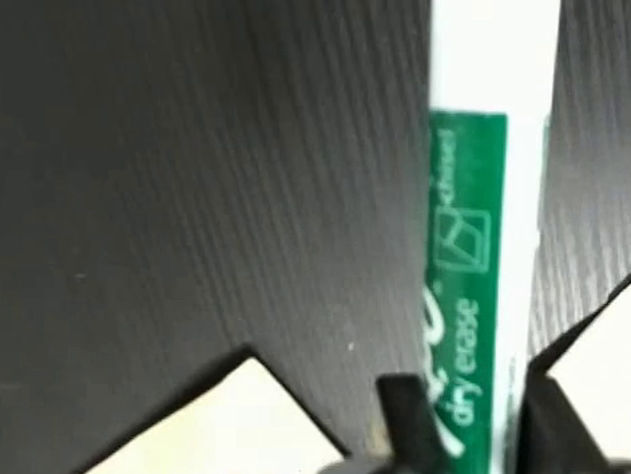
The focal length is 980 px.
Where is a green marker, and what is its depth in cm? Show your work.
Position in the image: (484, 249)
Edges: (427, 241), (538, 250)
Size in the image = √((538 - 427)² + (250 - 241)²) = 111 px
Physical size ≈ 1.6 cm
Depth = focal length · physical size / size in the image = 980 · 1.6 / 111 = 14.1 cm
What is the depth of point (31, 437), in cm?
31.0
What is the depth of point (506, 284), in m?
0.146
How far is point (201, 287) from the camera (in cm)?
28.5
